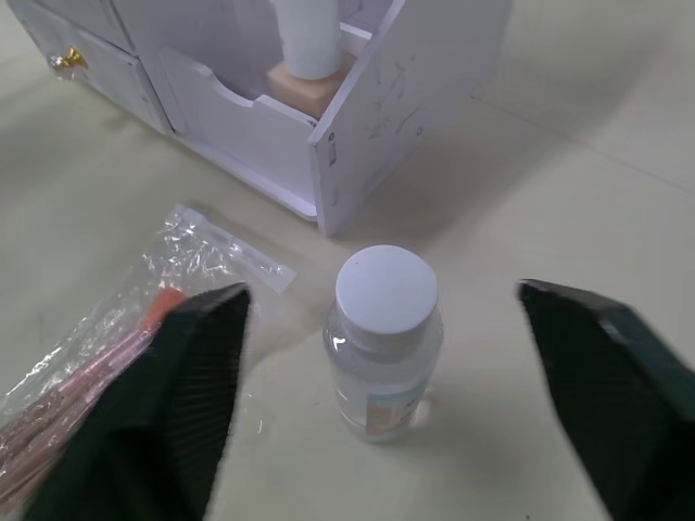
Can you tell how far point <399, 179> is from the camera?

24.5cm

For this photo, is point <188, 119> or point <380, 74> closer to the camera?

point <380, 74>

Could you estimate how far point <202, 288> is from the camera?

20.8cm

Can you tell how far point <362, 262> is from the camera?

10.3cm

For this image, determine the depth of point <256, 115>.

19.1cm

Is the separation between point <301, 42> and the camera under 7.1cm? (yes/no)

no

